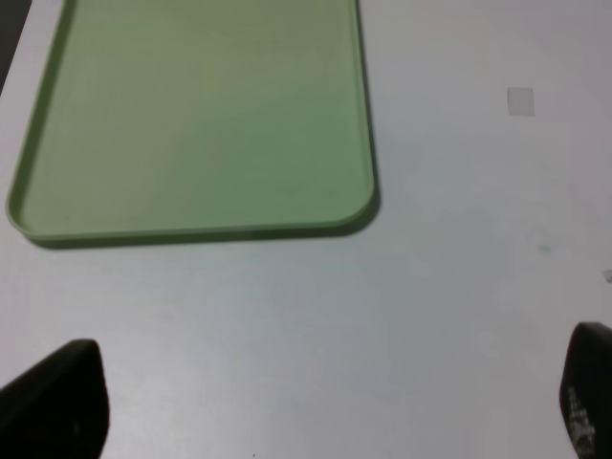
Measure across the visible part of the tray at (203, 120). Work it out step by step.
Physical size ≈ 27.5 cm
Edge pixels: (31, 122), (367, 122)
Size in the image = 367 − 31 = 336 px
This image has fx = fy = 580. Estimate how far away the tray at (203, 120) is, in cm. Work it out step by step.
Depth = focal length × physical size ÷ size in the image = 580 × 27.5 ÷ 336 = 47.5 cm
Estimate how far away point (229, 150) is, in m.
0.458
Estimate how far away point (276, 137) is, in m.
0.462
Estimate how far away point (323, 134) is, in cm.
46.2
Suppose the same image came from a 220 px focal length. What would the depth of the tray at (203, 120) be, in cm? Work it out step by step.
Depth = focal length × physical size ÷ size in the image = 220 × 27.5 ÷ 336 = 18.0 cm
